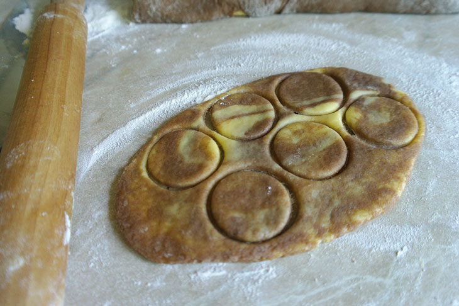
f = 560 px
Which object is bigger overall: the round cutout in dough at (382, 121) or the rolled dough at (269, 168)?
rolled dough
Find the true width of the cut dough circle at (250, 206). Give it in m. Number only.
0.069
